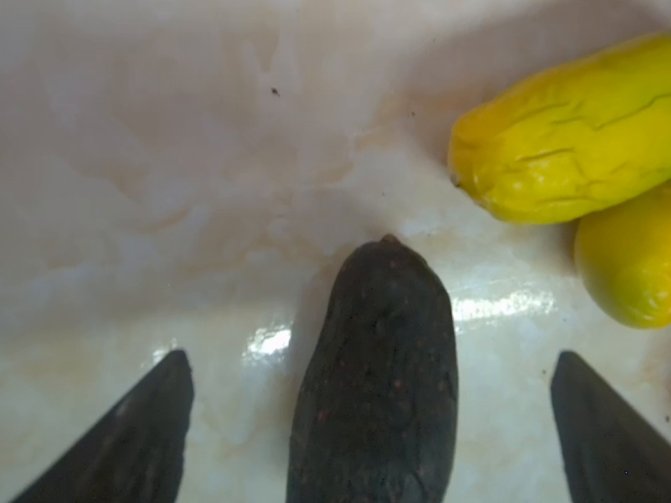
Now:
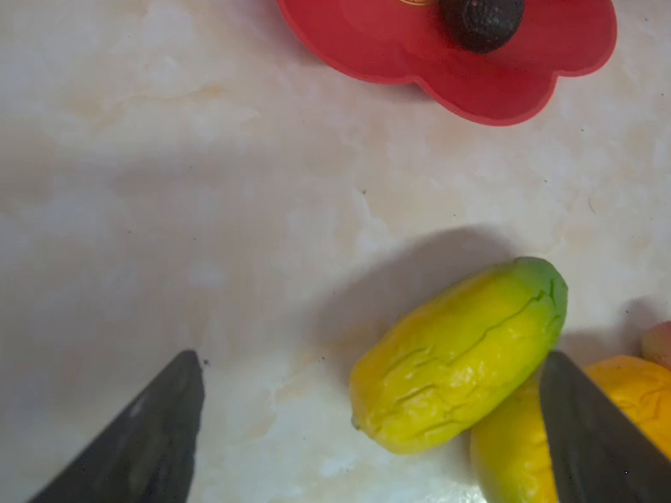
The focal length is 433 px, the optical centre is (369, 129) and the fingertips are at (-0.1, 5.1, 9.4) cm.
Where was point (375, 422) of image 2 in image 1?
[486, 179]
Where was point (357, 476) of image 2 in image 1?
[440, 242]
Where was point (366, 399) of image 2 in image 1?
[477, 151]
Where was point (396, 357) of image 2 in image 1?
[526, 109]
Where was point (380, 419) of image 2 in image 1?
[493, 176]
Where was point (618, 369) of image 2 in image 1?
out of view
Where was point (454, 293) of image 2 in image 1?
[611, 51]
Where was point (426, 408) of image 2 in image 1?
[556, 174]
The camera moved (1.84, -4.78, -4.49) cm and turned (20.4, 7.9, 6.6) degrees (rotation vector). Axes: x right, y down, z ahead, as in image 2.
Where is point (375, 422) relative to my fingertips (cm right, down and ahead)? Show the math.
In image 1: (486, 179)
Lens distortion: small, but non-square pixels can throw off triangulation
Estimated depth ≈ 15.9 cm
Right of the camera ≈ 0.2 cm
Down from the camera ≈ 10.1 cm
From the fingertips = (right, down, depth) - fingertips = (0.2, 10.1, 15.9) - (-0.1, 5.1, 9.4) = (0.3, 5.0, 6.5) cm
Between the fingers? no
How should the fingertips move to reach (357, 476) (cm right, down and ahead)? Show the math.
In image 1: (440, 242)
Lens distortion: small, but non-square pixels can throw off triangulation
Estimated depth ≈ 18.8 cm
Right of the camera ≈ -0.5 cm
Down from the camera ≈ 14.1 cm
From the fingertips = (right, down, depth) - fingertips = (-0.5, 14.1, 18.8) - (-0.1, 5.1, 9.4) = (-0.4, 9.0, 9.4) cm
Between the fingers? no
